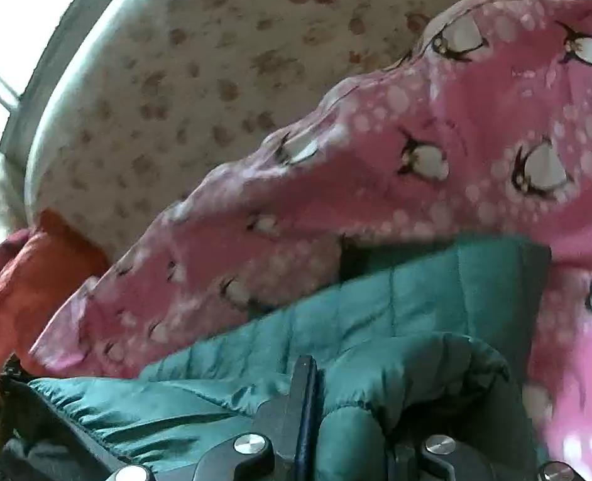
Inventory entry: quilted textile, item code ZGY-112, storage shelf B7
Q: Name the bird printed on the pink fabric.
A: Penguin
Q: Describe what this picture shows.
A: A dark gripper is in front of green quilted fabric lying on pink penguin-print cloth, with a cream floral surface behind and an orange-red pillow at the left.
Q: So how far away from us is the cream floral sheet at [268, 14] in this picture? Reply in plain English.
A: I'd estimate 34 centimetres.
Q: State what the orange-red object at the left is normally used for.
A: Resting or cushioning the head or back
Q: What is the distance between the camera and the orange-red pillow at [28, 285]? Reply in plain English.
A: Depth: 63 centimetres.
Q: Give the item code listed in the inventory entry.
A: ZGY-112
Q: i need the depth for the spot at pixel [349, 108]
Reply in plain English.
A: It's roughly 30 centimetres from the lens.
